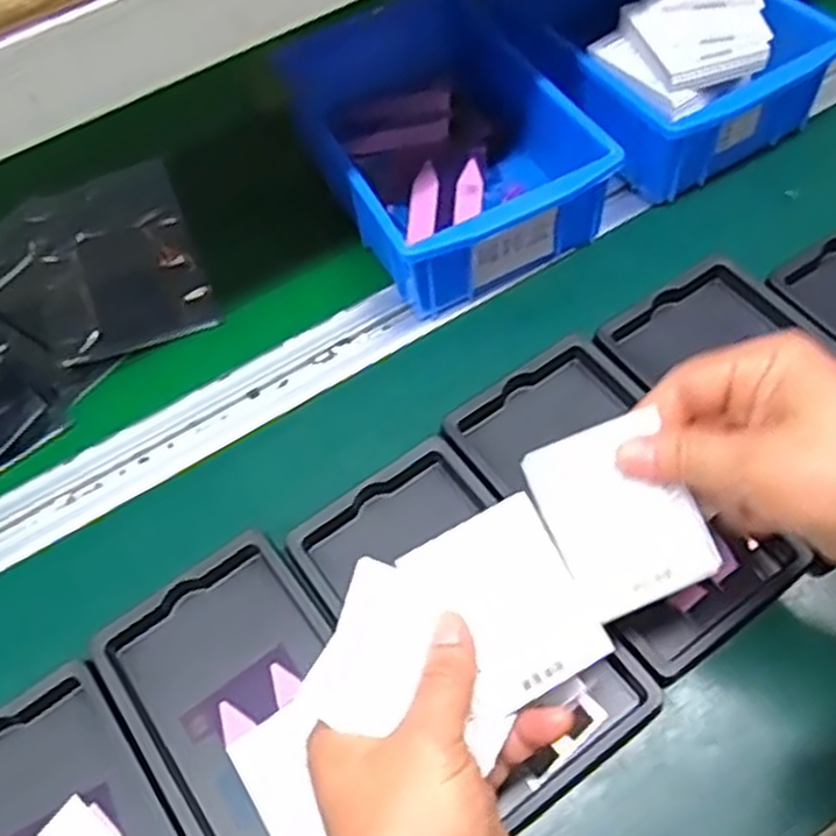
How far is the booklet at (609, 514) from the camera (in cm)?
32.8
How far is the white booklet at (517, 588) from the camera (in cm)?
31.7
